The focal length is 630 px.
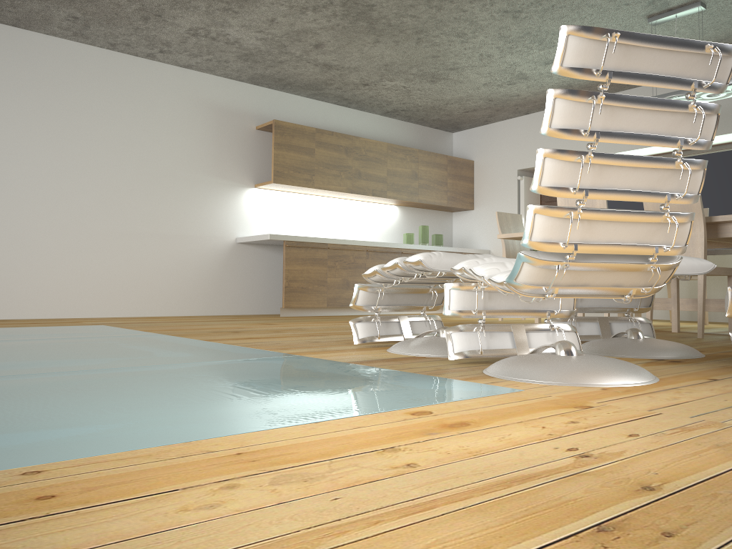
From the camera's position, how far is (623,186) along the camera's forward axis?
1809mm

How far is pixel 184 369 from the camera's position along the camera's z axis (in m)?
2.12

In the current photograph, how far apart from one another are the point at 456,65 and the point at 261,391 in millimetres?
5096

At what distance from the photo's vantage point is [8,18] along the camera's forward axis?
5.15 m

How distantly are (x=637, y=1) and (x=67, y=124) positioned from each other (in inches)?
188

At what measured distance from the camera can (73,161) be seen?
5.58 meters

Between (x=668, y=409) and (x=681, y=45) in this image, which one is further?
(x=681, y=45)

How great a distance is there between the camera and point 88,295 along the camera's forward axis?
563 centimetres

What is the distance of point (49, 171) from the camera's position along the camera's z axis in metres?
5.46

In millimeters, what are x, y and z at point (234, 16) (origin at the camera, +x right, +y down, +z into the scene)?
(-1052, -1914, 5081)

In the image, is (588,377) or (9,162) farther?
(9,162)

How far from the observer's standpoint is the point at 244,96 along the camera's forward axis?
22.0 ft

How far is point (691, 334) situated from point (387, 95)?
4171 millimetres

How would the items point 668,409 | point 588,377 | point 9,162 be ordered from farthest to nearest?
point 9,162 > point 588,377 > point 668,409

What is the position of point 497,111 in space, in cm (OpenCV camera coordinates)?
(160, -175, 767)

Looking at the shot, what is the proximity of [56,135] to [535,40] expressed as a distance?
424 centimetres

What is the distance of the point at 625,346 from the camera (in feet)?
8.89

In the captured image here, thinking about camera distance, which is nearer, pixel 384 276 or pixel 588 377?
pixel 588 377

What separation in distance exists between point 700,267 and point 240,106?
5.06m

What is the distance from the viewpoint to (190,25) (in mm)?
5255

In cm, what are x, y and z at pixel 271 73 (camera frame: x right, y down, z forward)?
(-96, -184, 642)

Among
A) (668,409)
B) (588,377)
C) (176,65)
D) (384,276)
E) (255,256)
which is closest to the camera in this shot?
(668,409)

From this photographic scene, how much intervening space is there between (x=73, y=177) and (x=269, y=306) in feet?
7.59
